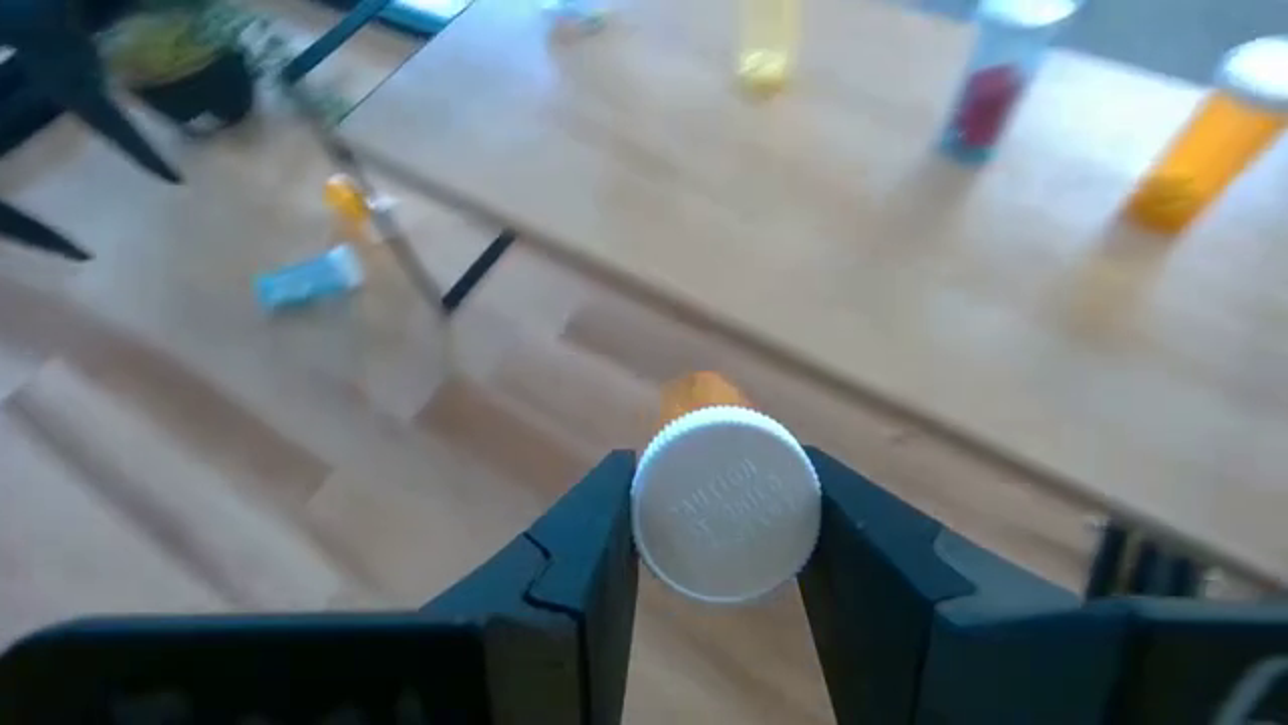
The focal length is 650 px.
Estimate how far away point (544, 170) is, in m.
0.279
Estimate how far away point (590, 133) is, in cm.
28.7
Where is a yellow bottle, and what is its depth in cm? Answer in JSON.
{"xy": [767, 57], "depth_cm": 28.3}
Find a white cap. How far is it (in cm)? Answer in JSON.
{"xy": [727, 496], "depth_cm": 8.8}
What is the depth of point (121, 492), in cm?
38.2
